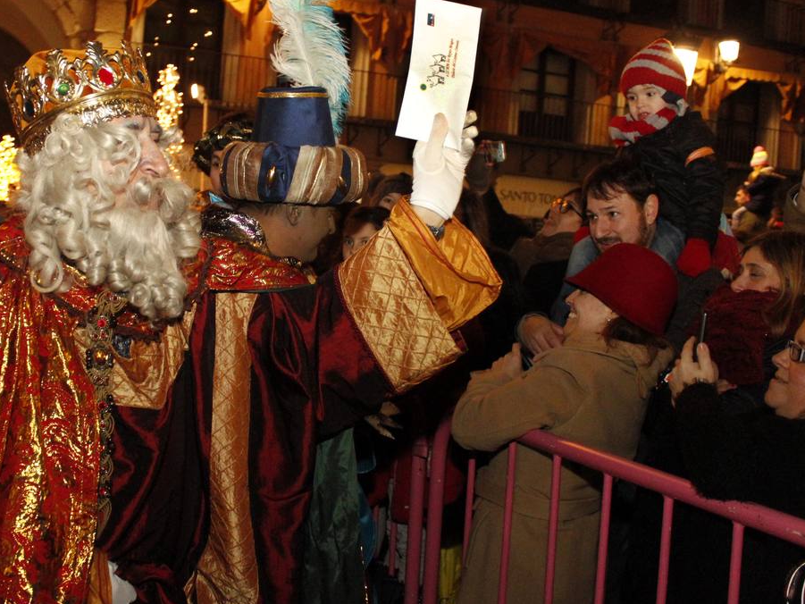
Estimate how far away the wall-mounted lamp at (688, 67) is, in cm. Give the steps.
Edge pixels: (676, 45), (691, 84)
Physical size ≈ 22.3 cm
Size in the image = √((691 - 676)² + (84 - 45)²) = 42 px
Focal length ≈ 1010 px
Distance = focal length · physical size / size in the image = 1010 · 22.3 / 42 = 536.3 cm
